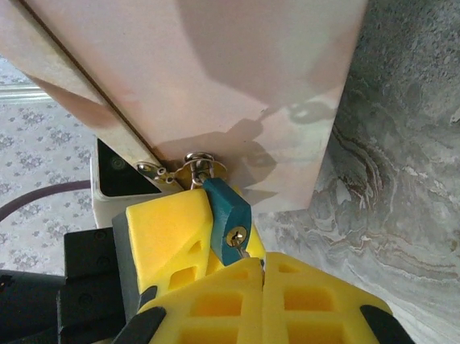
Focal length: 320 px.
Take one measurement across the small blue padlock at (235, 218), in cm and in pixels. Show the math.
Actual size ≈ 1.4 cm
Opposite edges: (213, 222), (250, 217)
Size in pixels = √((250 − 213)² + (222 − 217)²) = 37 px
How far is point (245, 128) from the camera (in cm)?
11.4
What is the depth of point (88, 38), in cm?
7.1
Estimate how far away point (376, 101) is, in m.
0.172
